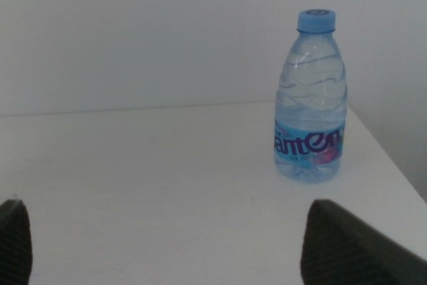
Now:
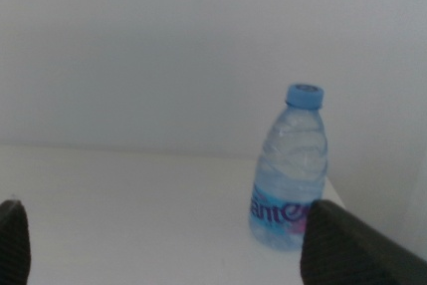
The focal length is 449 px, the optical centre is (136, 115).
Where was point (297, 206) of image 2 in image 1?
[320, 135]
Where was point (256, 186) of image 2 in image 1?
[277, 123]
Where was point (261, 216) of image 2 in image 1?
[285, 151]
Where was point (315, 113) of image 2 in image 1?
[328, 37]
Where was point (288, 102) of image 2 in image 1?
[299, 29]
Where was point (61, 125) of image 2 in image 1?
[78, 92]
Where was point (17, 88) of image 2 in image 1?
[30, 61]
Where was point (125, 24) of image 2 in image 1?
out of view
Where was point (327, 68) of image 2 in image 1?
out of view
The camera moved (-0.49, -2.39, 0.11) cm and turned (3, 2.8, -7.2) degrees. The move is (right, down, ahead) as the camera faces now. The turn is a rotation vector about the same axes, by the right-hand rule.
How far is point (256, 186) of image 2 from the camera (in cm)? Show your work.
Match in image 1: (277, 123)
Lens distortion: small
Without the rotation = (277, 123) rotated by (-3, -2.8, 7.2) degrees = (250, 162)
Parallax in y = 162 - 186 = -24 px
Pixels from centre = 162 - 115 = 47 px
Depth = (focal length × move down - pixels from centre × move ahead) / parallax = (449 × (-2.39) - 47 × 0.11) / (-24) = (-1073.11 - 5.17) / (-24) = -1078.28 / (-24) = 44.9 cm
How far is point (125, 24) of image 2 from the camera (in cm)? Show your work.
Match in image 1: out of view, so can't triangulate
Estimated depth ≈ 57.0 cm
